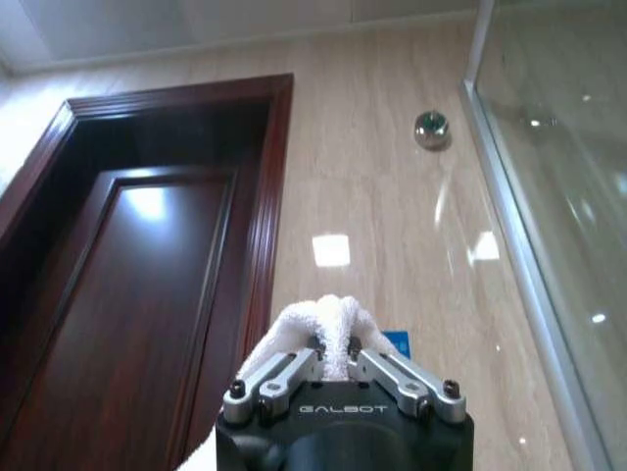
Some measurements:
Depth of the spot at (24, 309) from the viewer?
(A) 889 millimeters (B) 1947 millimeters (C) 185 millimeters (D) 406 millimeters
A
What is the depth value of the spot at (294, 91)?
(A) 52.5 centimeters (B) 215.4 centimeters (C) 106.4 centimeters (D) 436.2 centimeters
C
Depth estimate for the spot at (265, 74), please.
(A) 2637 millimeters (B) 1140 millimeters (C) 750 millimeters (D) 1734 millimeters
B
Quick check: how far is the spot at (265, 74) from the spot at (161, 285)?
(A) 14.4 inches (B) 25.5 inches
B
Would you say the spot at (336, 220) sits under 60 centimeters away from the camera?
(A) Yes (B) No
B
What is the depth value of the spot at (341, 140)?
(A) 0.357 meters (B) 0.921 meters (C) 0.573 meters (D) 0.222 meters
B
